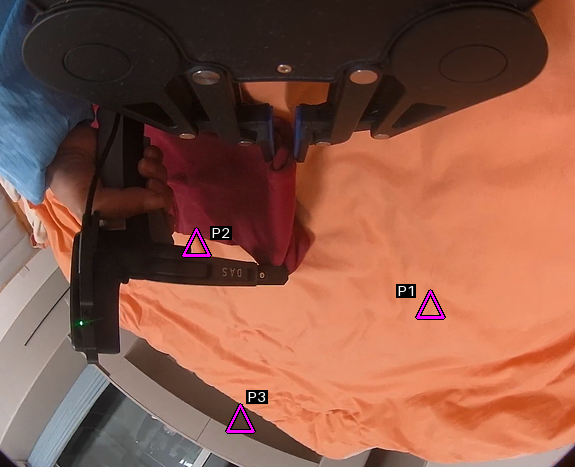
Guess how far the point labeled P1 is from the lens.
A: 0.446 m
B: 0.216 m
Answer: B
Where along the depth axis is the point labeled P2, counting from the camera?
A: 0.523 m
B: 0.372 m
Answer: B
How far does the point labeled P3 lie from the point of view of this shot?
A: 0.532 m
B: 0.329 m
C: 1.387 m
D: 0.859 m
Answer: C
